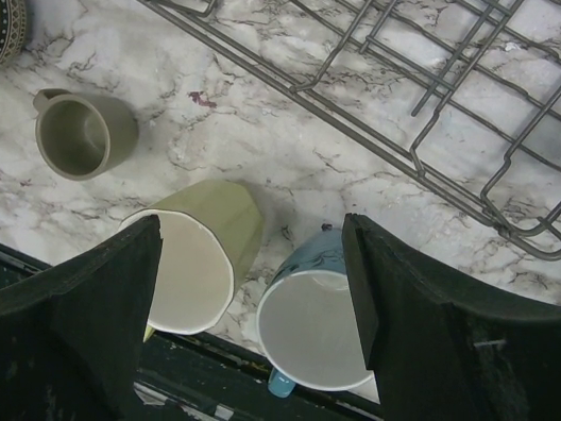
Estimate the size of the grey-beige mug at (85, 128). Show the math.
True size ≈ 6.6 cm
Endpoints: (85, 94), (85, 179)
Size in pixels = 179 - 94 = 85 px
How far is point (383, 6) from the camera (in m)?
0.292
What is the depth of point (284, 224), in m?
0.351
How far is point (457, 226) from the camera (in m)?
0.319
